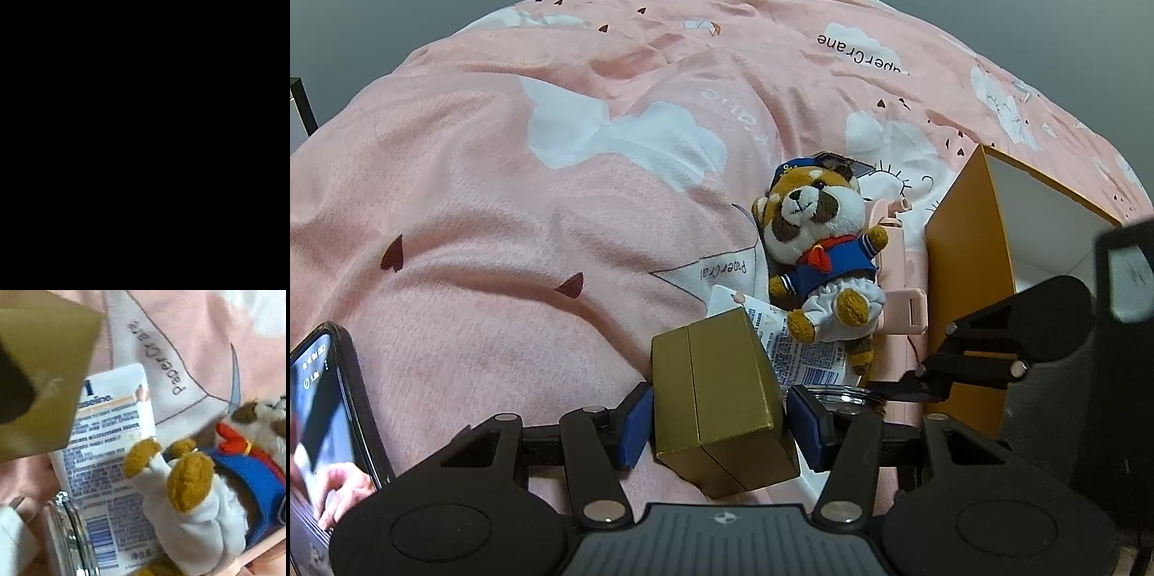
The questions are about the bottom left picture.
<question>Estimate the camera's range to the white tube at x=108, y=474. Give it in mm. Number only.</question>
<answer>190</answer>
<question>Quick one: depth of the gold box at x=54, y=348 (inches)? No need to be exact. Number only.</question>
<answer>5</answer>
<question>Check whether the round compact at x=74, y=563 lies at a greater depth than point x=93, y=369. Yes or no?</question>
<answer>No.</answer>
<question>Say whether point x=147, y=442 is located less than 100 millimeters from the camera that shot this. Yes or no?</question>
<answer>No.</answer>
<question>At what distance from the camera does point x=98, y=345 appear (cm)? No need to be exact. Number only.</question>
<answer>19</answer>
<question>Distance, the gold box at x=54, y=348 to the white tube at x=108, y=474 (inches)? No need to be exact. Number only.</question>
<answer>3</answer>
